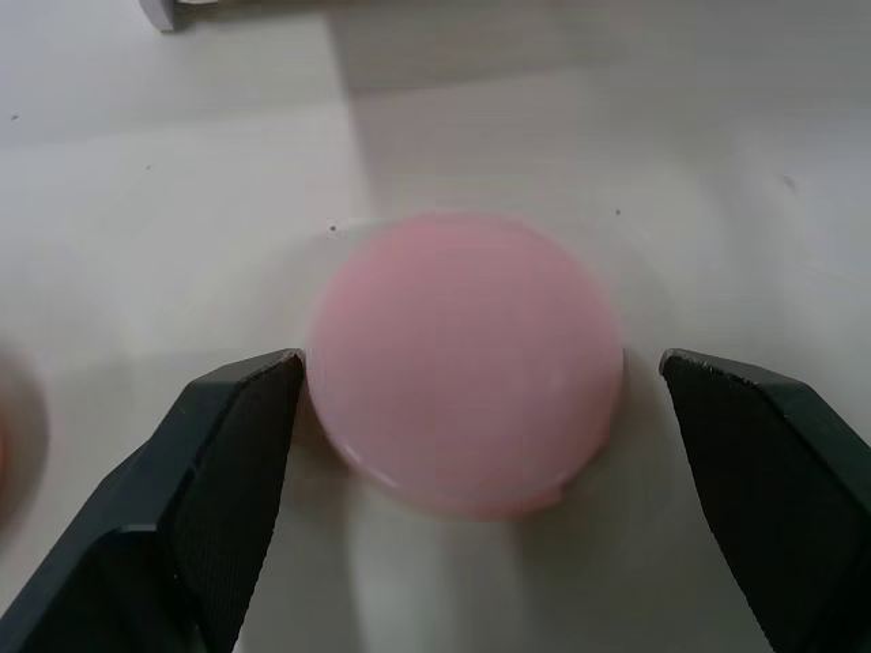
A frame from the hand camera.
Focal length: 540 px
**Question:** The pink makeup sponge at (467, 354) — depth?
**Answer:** 9.0 centimetres

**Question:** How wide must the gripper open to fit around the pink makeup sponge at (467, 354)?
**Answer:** 5.4 centimetres

